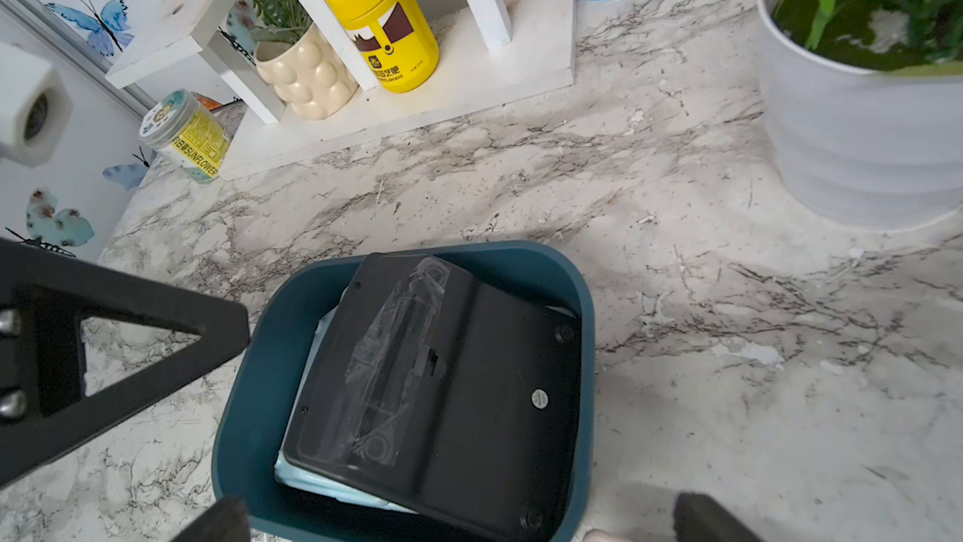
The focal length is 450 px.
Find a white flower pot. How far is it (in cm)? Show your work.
Location: (307, 74)
Endpoints: (276, 92), (334, 51)
Apparent span = √((334 - 276)² + (92 - 51)²) = 71 px
Real span ≈ 7.8 cm
Distance = focal length · real span / apparent span = 450 · 7.8 / 71 = 49.4 cm
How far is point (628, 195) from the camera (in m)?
0.322
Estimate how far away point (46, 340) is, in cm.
13.7
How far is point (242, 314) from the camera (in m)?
0.186
